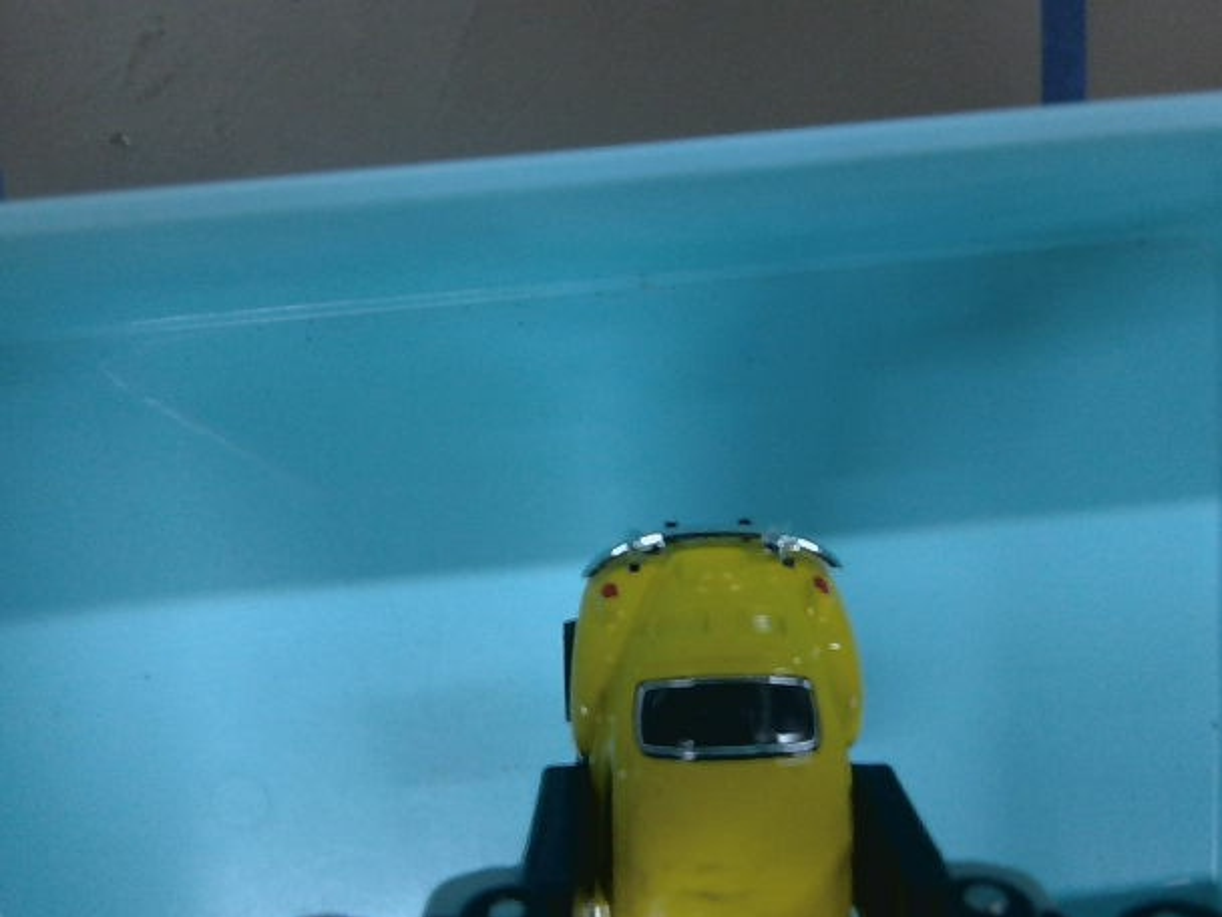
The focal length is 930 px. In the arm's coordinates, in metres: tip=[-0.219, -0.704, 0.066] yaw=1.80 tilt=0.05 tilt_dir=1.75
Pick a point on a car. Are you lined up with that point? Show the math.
Car: at (712, 664)
Where the gripper would land: (716, 819)
Offset right in the picture ≈ -0.002 m
Offset up in the picture ≈ 0.032 m
Picture right, in the arm's axes = (cos(yaw), sin(yaw)) = (cos(1.80), sin(1.80)) = (-0.227, 0.974)
Picture up, in the arm's axes = (-sin(yaw), cos(yaw)) = (-0.974, -0.227)
Move = offset right × picture right + offset up × picture up = -0.002 × (-0.227, 0.974) + 0.032 × (-0.974, -0.227) = (-0.031, -0.009) m
Goal = tip + move = (-0.219, -0.704) + (-0.031, -0.009) = (-0.250, -0.713) m
Distance to move = √((-0.031)² + (-0.009)²) = 0.032 m
Lined up (within 0.02 m)? 0.032 ≥ 0.02, so no
